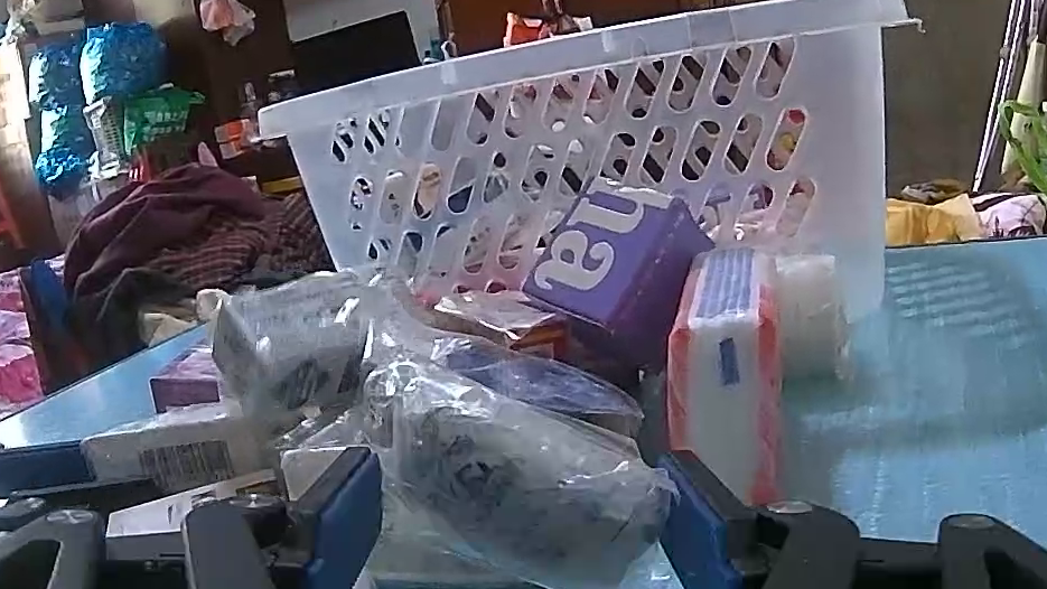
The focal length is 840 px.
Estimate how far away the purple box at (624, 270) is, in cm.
25.9
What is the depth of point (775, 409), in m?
0.20
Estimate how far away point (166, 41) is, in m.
3.38
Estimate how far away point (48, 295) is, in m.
1.12
